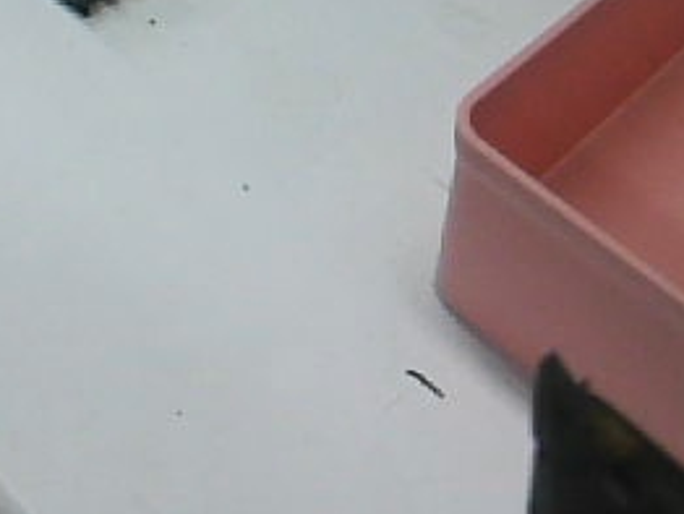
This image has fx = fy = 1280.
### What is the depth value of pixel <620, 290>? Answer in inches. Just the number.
15.2

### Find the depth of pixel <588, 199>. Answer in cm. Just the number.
50.5

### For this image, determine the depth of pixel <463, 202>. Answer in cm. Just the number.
41.7

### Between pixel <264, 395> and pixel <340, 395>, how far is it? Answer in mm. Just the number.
26

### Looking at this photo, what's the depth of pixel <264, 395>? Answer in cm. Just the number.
45.2

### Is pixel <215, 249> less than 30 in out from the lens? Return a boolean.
True

